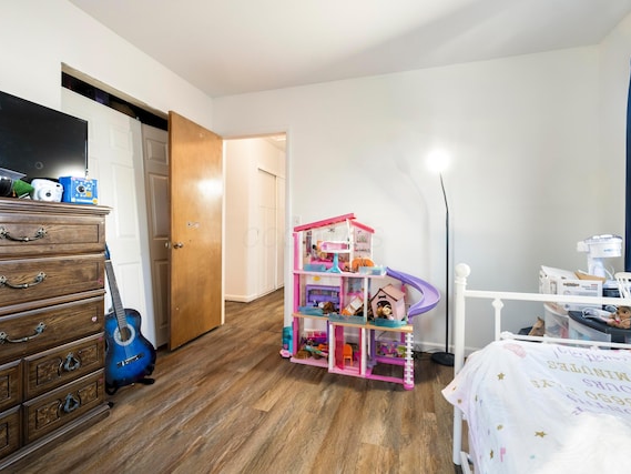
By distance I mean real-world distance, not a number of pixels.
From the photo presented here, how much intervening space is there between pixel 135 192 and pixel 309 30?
1.89 meters

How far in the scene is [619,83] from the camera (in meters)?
2.05

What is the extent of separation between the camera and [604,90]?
220 centimetres

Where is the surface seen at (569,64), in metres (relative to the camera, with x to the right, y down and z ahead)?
(2.00, -1.35, 2.31)

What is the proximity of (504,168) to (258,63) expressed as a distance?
228cm

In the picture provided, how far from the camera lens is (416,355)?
8.43 feet

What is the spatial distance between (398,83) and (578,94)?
4.54 ft

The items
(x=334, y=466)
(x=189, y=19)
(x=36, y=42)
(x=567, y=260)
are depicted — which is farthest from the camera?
(x=567, y=260)

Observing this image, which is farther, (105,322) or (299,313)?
(299,313)

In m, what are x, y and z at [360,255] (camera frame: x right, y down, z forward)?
(0.38, 0.16, 2.45)

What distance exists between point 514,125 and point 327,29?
1.69 m

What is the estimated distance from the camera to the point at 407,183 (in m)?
2.67

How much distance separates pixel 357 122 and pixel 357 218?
910 mm

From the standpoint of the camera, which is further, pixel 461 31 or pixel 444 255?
pixel 444 255

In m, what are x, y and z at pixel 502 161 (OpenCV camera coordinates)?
(1.57, -0.63, 2.46)

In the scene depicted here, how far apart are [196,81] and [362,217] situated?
83.2 inches

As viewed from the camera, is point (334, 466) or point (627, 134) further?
point (627, 134)

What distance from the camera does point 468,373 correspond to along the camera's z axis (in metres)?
1.11

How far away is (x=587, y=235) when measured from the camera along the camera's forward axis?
2.31m

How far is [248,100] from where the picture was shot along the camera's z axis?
3104 mm

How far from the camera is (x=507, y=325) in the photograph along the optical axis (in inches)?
98.0

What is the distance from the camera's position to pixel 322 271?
233cm

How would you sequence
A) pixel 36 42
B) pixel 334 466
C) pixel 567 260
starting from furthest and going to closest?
1. pixel 567 260
2. pixel 36 42
3. pixel 334 466
